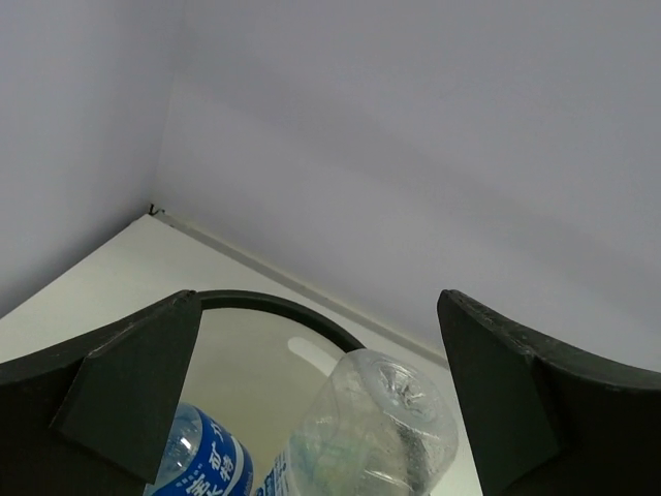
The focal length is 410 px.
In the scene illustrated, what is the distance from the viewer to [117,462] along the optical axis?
9.5 centimetres

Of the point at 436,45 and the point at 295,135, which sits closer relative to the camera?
the point at 436,45

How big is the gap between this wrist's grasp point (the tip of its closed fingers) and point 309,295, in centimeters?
52.9

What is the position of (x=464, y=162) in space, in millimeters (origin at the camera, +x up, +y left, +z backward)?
(119, -171, -527)

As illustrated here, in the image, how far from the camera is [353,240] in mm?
628

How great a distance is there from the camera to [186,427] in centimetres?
23.7

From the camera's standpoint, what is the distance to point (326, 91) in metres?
0.522

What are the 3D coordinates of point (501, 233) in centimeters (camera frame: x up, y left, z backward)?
(2.9, -23.5, -56.4)

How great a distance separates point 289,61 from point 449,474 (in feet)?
1.876

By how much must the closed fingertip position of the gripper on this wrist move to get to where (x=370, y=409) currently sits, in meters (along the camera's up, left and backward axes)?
(-0.061, -0.024, -0.051)

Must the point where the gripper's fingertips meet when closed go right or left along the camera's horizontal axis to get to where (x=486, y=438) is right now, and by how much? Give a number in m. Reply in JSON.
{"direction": "right", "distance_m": 0.047}

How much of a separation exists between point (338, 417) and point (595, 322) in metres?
0.555

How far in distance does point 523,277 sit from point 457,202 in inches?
6.11

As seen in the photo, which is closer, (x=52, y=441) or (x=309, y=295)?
(x=52, y=441)

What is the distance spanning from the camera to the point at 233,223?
0.666m

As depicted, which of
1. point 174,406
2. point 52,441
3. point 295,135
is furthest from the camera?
point 295,135

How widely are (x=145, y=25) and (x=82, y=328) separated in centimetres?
35.1

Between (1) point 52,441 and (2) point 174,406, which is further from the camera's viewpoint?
(2) point 174,406

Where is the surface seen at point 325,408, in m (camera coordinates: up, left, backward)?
(-0.082, 0.004, -0.213)

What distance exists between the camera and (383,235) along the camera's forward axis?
61.1 cm

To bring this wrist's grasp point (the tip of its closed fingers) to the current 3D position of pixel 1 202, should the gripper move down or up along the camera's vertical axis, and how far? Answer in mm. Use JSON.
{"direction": "up", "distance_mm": 66}

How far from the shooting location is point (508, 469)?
0.305 feet

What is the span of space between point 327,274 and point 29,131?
43.2cm

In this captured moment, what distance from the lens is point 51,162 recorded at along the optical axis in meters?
0.421

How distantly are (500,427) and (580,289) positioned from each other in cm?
57.7

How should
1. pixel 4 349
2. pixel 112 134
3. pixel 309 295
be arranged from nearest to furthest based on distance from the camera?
1. pixel 4 349
2. pixel 112 134
3. pixel 309 295

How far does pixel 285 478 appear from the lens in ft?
0.699
